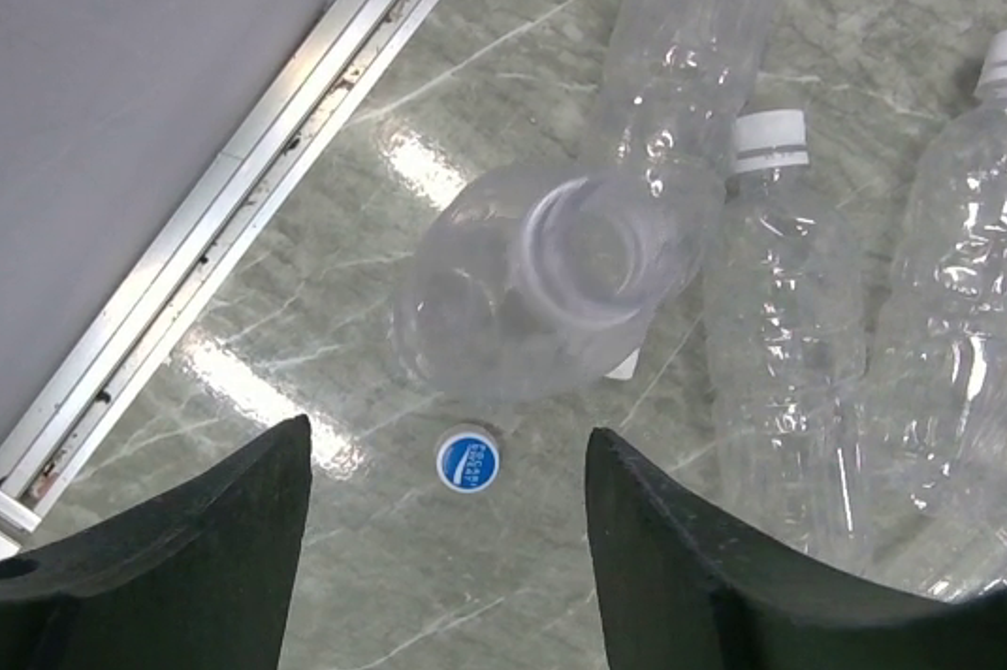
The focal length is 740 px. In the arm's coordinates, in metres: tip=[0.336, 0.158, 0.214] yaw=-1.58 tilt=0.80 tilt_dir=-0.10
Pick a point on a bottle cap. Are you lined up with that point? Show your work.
Bottle cap: pixel (768, 138)
Spot straight below the gripper: (429, 354)
Offset right in the picture ≈ 0.137 m
Offset up in the picture ≈ 0.093 m
Picture right, in the arm's axes = (cos(yaw), sin(yaw)) = (cos(-1.58), sin(-1.58)) = (-0.009, -1.000)
Picture up, in the arm's axes = (-sin(yaw), cos(yaw)) = (1.000, -0.009)
Move = offset right × picture right + offset up × picture up = 0.137 × (-0.009, -1.000) + 0.093 × (1.000, -0.009) = (0.092, -0.138) m
New position = tip + move = (0.336, 0.158) + (0.092, -0.138) = (0.428, 0.020) m
Distance to move = √(0.092² + (-0.138)²) = 0.166 m
Lined up (within 0.02 m)? 0.166 ≥ 0.02, so no
